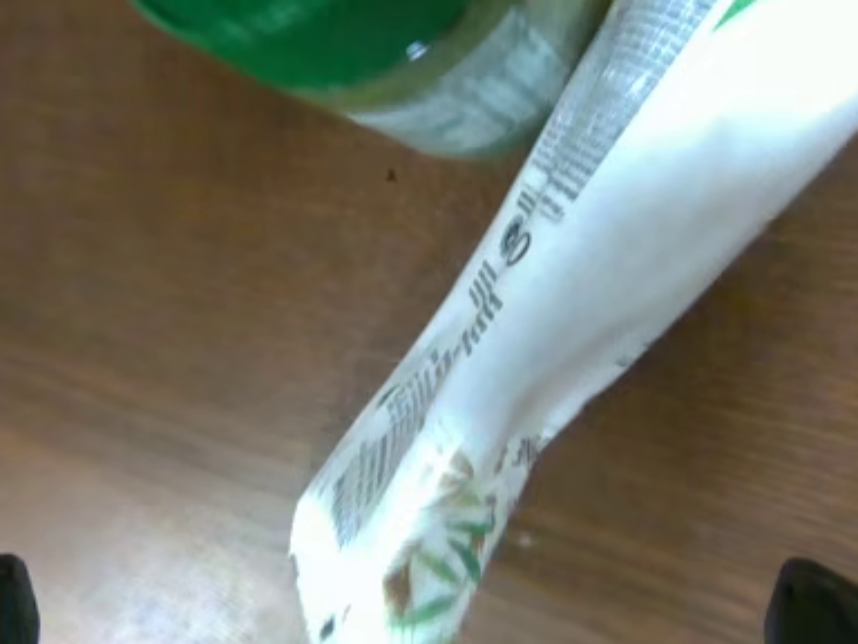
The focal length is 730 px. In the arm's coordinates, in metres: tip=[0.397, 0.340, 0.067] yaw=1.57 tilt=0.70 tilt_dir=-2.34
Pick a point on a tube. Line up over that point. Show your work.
Tube: pixel (769, 32)
Spot straight below the gripper: (514, 535)
Gap right in the image ≈ 0.043 m
Gap up in the image ≈ 0.075 m
Image right, in the arm's axes = (cos(yaw), sin(yaw)) = (cos(1.57), sin(1.57)) = (0.001, 1.000)
Image up, in the arm's axes = (-sin(yaw), cos(yaw)) = (-1.000, 0.001)
Move = gap right * image right + gap up * image up = 0.043 * (0.001, 1.000) + 0.075 * (-1.000, 0.001) = (-0.075, 0.043) m
Target = tip + move = (0.397, 0.340) + (-0.075, 0.043) = (0.322, 0.383) m
Distance to move = sqrt((-0.075)^2 + 0.043^2) = 0.086 m
Already lined up (within 0.02 m)? 0.086 >= 0.02, so no
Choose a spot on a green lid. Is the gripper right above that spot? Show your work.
Green lid: pixel (307, 3)
Spot straight below the gripper: (514, 535)
Gap right in the image ≈ -0.010 m
Gap up in the image ≈ 0.079 m
Image right, in the arm's axes = (cos(yaw), sin(yaw)) = (cos(1.57), sin(1.57)) = (0.001, 1.000)
Image up, in the arm's axes = (-sin(yaw), cos(yaw)) = (-1.000, 0.001)
Move = gap right * image right + gap up * image up = -0.010 * (0.001, 1.000) + 0.079 * (-1.000, 0.001) = (-0.079, -0.010) m
Target = tip + move = (0.397, 0.340) + (-0.079, -0.010) = (0.318, 0.330) m
Distance to move = sqrt((-0.079)^2 + (-0.010)^2) = 0.080 m
Lined up (within 0.02 m)? 0.080 >= 0.02, so no
